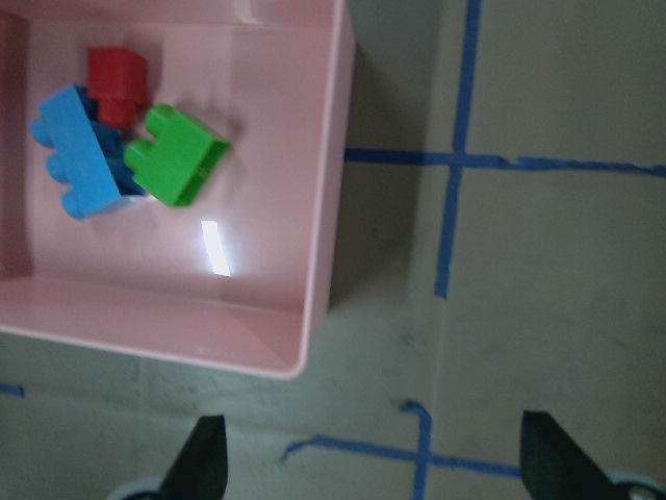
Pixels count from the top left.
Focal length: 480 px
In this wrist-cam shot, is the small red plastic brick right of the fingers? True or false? false
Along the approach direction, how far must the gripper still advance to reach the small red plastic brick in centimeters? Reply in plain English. About 21.7 centimeters, forward only.
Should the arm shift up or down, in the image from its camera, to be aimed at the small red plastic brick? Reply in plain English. I'd say up.
